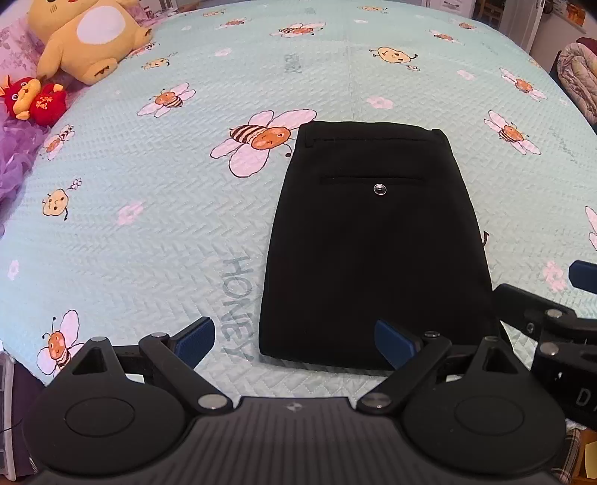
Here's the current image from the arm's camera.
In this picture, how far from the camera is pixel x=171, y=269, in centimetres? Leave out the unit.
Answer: 34.3
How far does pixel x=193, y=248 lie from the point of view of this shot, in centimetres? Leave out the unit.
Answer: 35.5
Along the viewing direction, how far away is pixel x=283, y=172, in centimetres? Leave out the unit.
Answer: 40.2
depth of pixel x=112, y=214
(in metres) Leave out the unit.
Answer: 0.395
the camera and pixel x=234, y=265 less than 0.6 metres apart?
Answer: Yep
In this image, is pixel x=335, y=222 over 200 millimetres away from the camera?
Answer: Yep
